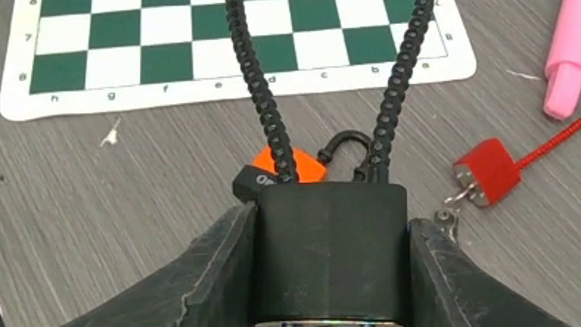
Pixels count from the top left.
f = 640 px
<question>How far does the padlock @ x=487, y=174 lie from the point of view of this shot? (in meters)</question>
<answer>0.393 meters</answer>
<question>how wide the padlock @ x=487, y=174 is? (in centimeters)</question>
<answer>3.5 centimeters</answer>
